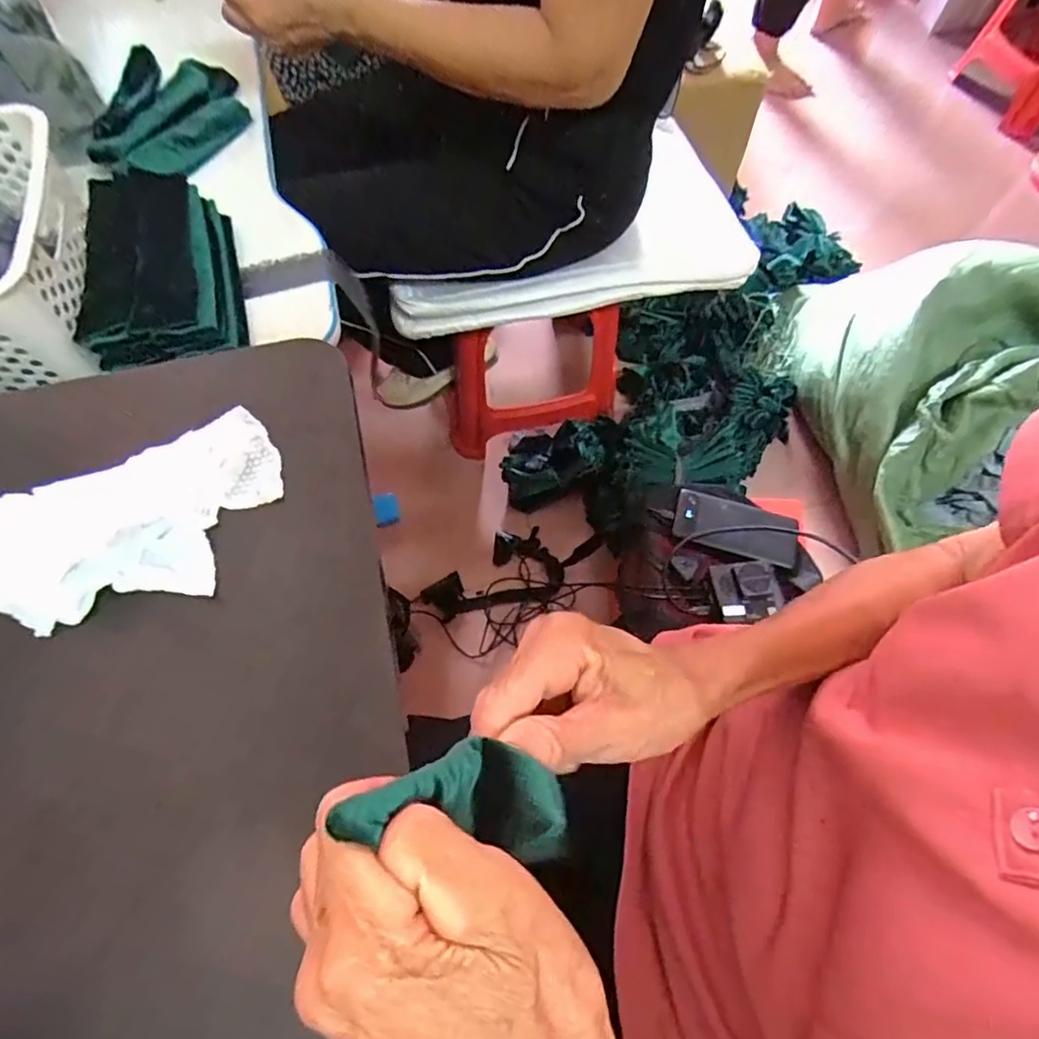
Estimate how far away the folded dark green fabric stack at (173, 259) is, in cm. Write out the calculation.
Endpoints: (138, 170), (138, 366)
Actual size ≈ 16.4 cm
Size in the image = 366 - 170 = 196 px
Focal length ≈ 590 px
Depth = focal length * actual size / size in the image = 590 * 16.4 / 196 = 49.4 cm
